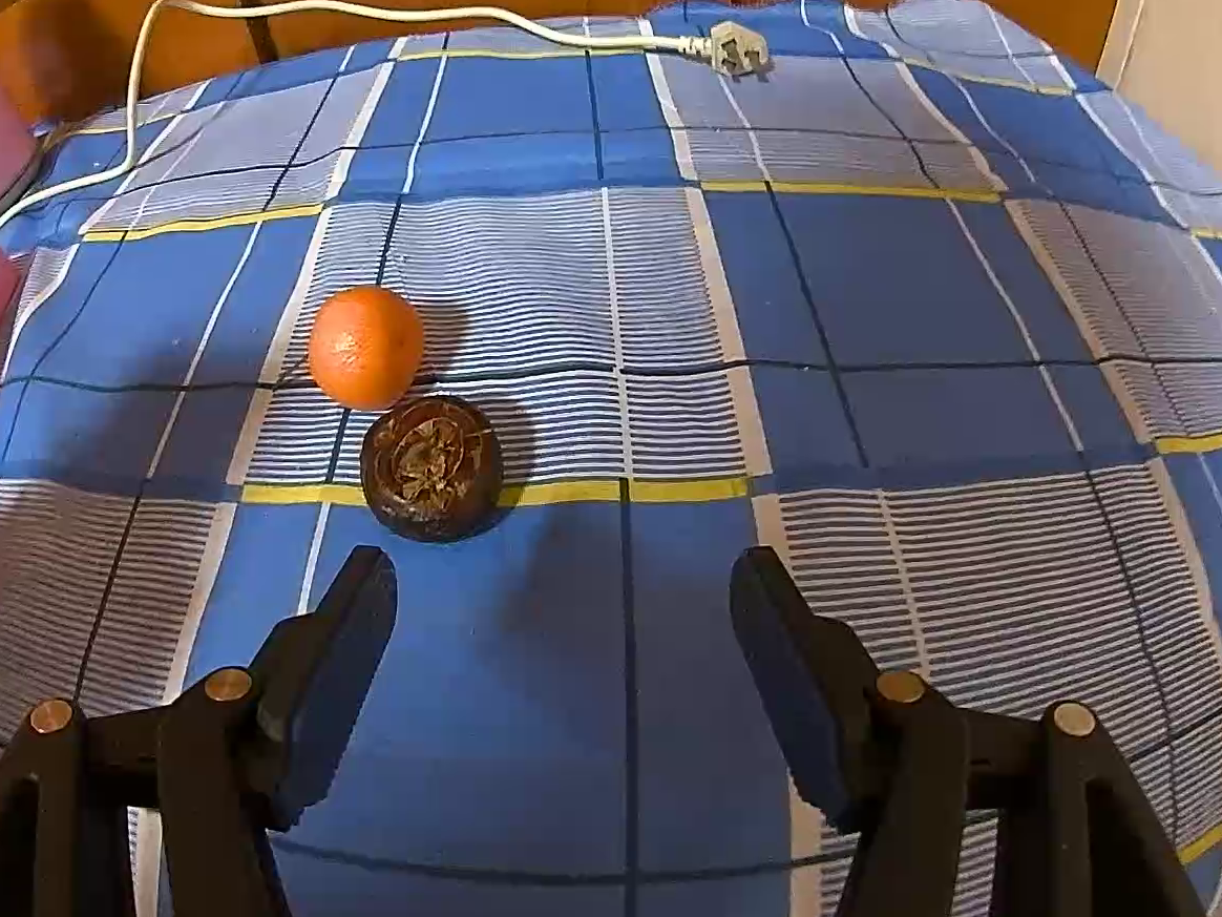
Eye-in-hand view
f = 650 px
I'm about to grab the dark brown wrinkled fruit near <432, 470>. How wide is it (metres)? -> Looks like 0.042 m.
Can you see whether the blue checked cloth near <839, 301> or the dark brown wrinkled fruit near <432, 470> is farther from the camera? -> That would be the blue checked cloth.
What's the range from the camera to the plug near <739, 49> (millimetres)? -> Somewhere near 341 mm.
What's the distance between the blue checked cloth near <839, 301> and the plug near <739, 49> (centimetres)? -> About 20.0 cm.
